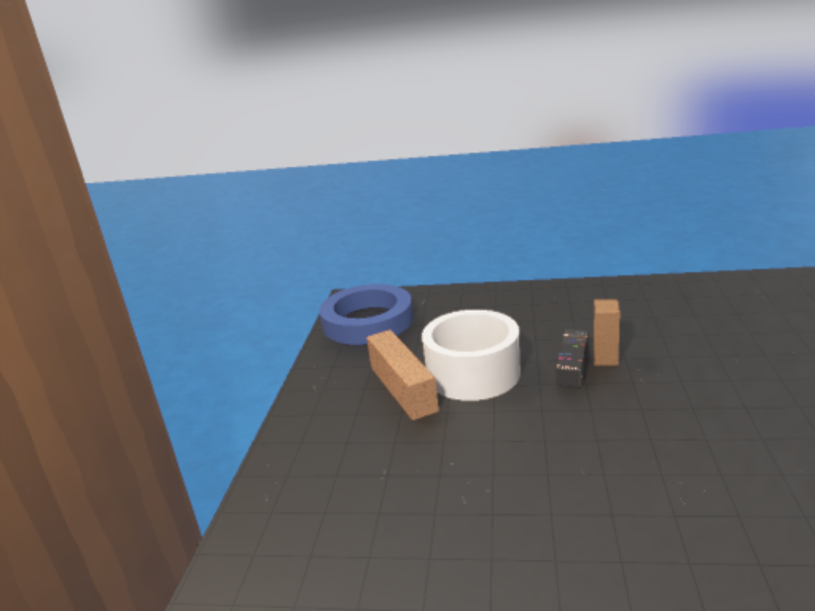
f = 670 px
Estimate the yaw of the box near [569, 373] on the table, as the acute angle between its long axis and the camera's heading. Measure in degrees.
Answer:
22
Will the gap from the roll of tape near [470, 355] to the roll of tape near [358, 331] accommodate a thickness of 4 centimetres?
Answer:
Yes
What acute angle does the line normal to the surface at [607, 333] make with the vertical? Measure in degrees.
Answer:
90
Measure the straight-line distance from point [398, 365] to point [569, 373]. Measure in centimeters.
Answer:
16
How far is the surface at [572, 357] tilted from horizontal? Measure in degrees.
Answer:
0
